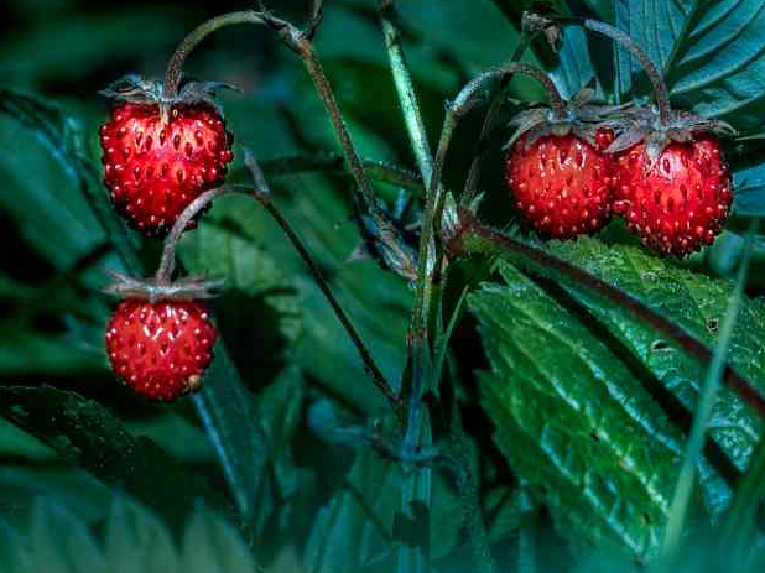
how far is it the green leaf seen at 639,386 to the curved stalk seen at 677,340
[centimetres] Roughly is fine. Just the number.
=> 2
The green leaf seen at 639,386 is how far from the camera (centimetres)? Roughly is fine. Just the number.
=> 18
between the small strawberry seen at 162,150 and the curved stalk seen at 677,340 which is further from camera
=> small strawberry
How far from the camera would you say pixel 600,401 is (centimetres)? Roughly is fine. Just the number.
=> 18
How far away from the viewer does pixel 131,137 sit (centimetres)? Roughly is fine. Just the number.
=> 18
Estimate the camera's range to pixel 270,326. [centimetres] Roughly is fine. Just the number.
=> 23
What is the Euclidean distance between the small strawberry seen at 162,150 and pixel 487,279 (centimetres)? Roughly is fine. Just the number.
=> 4
